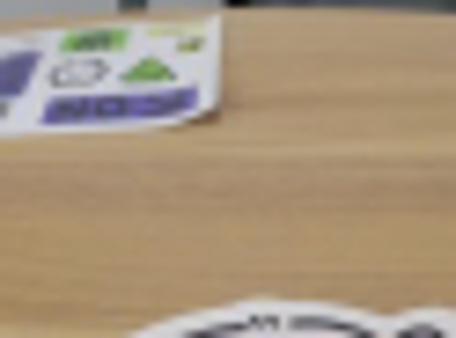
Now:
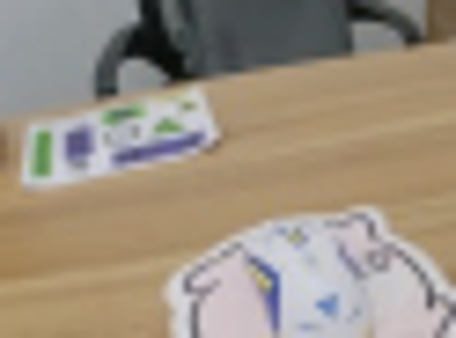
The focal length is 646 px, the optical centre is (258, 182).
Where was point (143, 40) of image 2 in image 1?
out of view
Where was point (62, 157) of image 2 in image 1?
out of view
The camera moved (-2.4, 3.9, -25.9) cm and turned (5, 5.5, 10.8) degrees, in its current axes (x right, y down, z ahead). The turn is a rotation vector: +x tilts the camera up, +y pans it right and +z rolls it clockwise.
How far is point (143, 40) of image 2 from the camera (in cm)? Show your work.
Match in image 1: out of view, so can't triangulate
Depth ≈ 133.4 cm
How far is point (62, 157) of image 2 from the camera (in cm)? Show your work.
Match in image 1: out of view, so can't triangulate
Depth ≈ 62.7 cm
